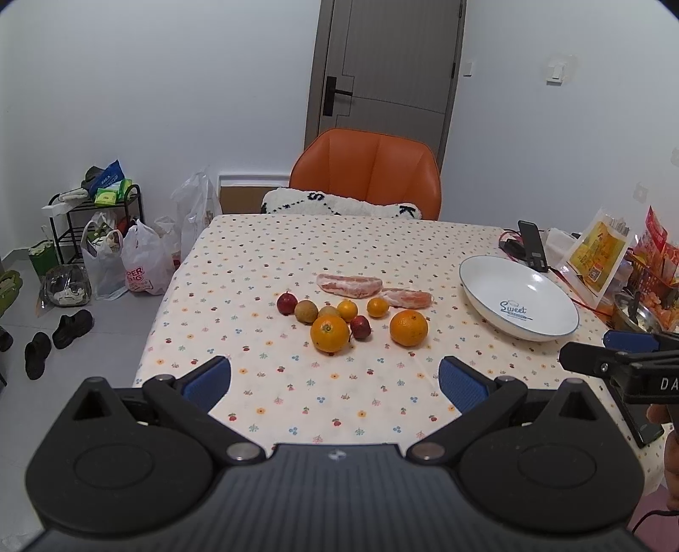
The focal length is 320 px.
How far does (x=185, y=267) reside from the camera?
427mm

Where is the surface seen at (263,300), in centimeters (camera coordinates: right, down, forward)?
(-9.1, 2.1, 38.5)

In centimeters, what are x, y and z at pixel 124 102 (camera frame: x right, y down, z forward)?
(-122.6, -104.2, 128.4)

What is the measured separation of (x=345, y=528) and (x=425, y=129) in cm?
203.7

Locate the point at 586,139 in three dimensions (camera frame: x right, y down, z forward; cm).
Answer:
(92.6, -53.9, 80.5)

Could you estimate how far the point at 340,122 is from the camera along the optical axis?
163.4 cm

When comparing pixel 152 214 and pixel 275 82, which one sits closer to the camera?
pixel 275 82

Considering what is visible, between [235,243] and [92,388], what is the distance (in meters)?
0.46

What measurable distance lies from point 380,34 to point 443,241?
1523 mm

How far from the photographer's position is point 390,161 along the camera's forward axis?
94.3cm

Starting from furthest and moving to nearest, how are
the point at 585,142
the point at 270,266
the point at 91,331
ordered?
the point at 91,331
the point at 585,142
the point at 270,266

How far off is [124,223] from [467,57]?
7.305 ft

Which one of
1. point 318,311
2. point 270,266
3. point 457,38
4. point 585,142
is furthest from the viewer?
point 457,38

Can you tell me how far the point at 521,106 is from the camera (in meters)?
1.11

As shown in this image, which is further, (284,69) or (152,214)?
(152,214)

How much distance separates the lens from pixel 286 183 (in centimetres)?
173.3

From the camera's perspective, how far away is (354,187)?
38.89 inches

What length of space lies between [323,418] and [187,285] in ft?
0.84

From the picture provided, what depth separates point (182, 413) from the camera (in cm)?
7.2

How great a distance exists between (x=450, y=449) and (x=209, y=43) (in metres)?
1.92

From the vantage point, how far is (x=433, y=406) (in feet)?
0.90

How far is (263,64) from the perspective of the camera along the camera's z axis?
4.529 ft

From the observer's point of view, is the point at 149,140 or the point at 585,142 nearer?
the point at 585,142
